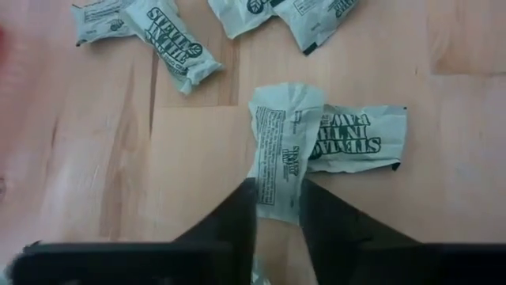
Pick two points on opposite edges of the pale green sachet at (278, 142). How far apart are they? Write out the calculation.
Real size ≈ 5.6 cm
Endpoints: (264, 217), (291, 83)
Apparent size = √((291 - 264)² + (217 - 83)²) = 137 px
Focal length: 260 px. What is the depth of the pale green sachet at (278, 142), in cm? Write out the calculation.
Distance = focal length × real size / apparent size = 260 × 5.6 / 137 = 10.6 cm
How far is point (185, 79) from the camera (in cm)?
12.1
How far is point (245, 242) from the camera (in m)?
0.069
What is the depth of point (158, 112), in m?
0.128
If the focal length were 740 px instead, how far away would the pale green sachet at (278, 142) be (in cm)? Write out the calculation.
Distance = focal length × real size / apparent size = 740 × 5.6 / 137 = 30.2 cm
